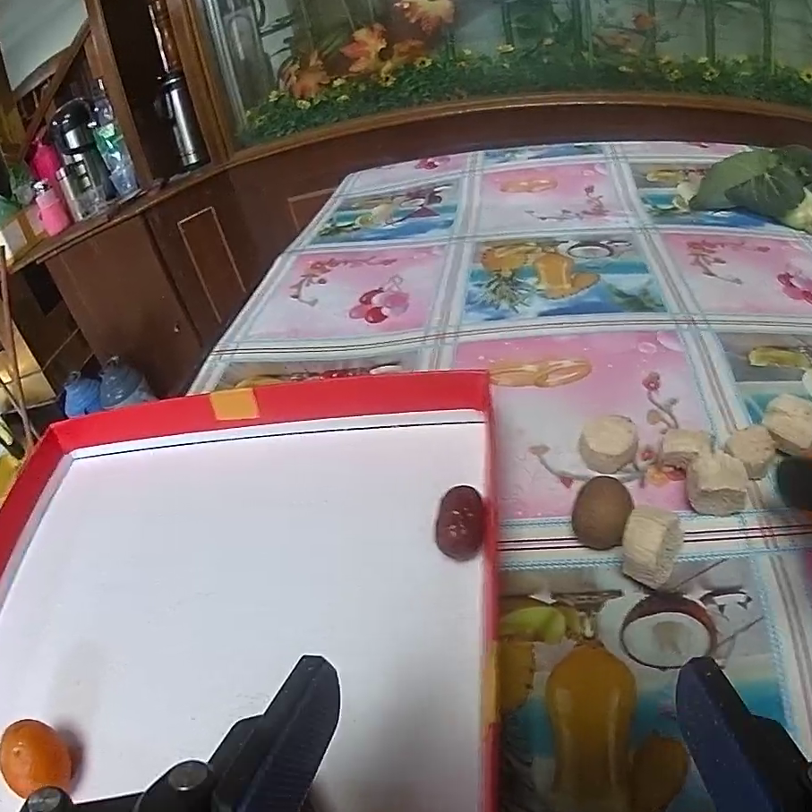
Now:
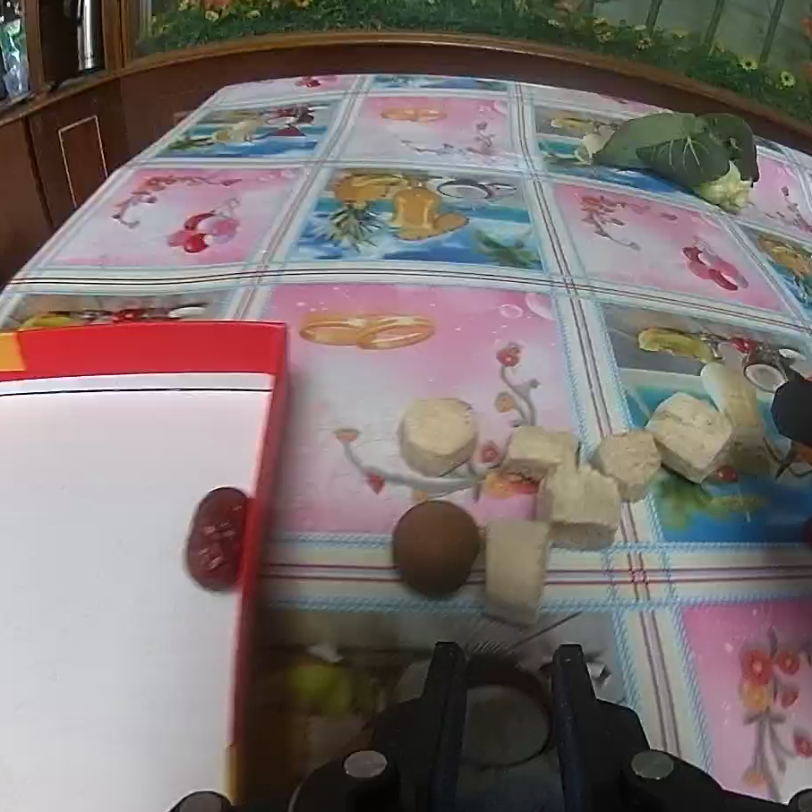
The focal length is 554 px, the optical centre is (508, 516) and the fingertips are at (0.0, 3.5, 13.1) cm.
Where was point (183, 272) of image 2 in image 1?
[372, 339]
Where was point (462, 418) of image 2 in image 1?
[625, 429]
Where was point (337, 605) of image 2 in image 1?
[550, 565]
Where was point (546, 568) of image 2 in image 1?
[697, 532]
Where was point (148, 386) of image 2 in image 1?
[371, 424]
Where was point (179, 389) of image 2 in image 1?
[400, 425]
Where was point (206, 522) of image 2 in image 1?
[451, 508]
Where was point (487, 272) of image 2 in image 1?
[623, 319]
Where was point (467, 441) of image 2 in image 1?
[631, 445]
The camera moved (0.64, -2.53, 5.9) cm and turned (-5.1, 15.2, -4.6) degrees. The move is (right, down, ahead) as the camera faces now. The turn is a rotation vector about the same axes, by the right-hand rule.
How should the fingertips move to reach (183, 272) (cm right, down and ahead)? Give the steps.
Same point in image 1: (372, 339)
Lens distortion: too large to triangulate
Estimated depth ~ 21.6 cm
Right of the camera ~ -15.8 cm
Down from the camera ~ -11.9 cm
Offset = (right, down, depth) - fingertips = (-15.8, -11.9, 21.6) - (0.0, 3.5, 13.1) = (-15.8, -15.4, 8.5) cm
Between the fingers? no
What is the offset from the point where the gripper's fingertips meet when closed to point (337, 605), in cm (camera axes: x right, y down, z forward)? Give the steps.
Same point in image 1: (550, 565)
Lens distortion: small
Corrected for the turn = (550, 565) rotated by (5.1, -15.2, 4.6) degrees = (400, 513)
Parallax in y = 513 - 605 = -92 px
Pixels from centre = 513 - 516 = -3 px
Depth = (focal length * move down - pixels from centre * move ahead) / parallax = (554 * (-2.53) - (-3) * 5.9) / (-92) = (-1401.62 - (-17.7)) / (-92) = -1383.92 / (-92) = 15.0 cm
Right of the camera ~ -4.8 cm
Down from the camera ~ 2.5 cm
Offset = (right, down, depth) - fingertips = (-4.8, 2.5, 15.0) - (0.0, 3.5, 13.1) = (-4.8, -1.0, 1.9) cm
Between the fingers? no
